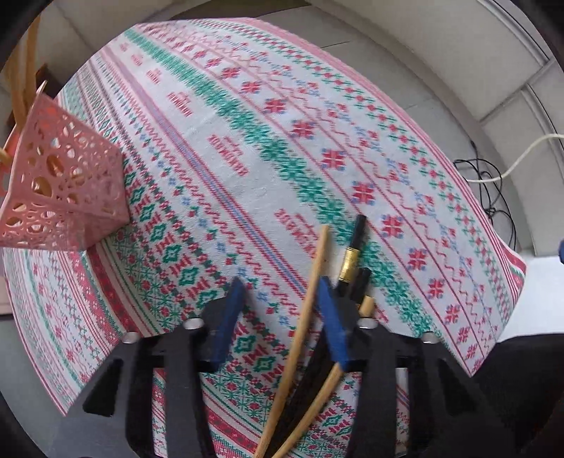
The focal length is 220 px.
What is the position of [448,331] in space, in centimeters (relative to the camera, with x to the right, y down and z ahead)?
(12.7, 7.7, 11.5)

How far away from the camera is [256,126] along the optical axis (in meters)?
0.137

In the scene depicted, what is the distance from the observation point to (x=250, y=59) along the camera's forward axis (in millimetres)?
147

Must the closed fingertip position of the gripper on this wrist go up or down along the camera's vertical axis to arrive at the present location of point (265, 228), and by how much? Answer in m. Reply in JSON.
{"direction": "up", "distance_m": 0.036}

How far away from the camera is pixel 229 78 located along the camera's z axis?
0.473 feet

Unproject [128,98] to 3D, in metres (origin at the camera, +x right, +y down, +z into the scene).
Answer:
(-0.155, -0.133, 0.147)

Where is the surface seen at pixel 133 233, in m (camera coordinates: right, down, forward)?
(-0.107, 0.002, 0.129)

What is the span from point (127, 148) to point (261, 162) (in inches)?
4.73

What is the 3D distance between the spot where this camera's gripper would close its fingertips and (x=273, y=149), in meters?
0.087

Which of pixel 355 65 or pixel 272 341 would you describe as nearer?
pixel 272 341

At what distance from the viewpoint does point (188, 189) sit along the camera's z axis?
0.132 meters

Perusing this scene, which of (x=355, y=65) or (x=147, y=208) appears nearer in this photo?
(x=147, y=208)

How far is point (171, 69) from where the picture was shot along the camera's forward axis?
0.150m

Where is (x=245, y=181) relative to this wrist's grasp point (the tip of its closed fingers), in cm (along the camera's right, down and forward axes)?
(-2.3, -6.5, 0.1)

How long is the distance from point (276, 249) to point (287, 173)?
0.155 ft

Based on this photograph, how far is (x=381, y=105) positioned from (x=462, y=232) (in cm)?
11.8

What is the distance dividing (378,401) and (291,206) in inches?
4.30

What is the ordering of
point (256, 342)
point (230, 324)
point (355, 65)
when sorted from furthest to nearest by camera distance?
point (355, 65)
point (256, 342)
point (230, 324)

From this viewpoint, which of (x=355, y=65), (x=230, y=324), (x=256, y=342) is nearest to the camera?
(x=230, y=324)

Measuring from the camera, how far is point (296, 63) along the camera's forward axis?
14.5cm

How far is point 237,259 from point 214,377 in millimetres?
84

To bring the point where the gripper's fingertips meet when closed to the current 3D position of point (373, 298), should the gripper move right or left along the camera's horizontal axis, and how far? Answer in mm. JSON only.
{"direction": "right", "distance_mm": 57}

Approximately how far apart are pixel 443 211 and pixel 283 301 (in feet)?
0.425

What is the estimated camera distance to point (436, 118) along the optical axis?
42.5 cm

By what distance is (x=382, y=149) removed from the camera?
133mm

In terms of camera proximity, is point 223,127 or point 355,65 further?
point 355,65

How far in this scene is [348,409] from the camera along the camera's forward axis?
0.110 m
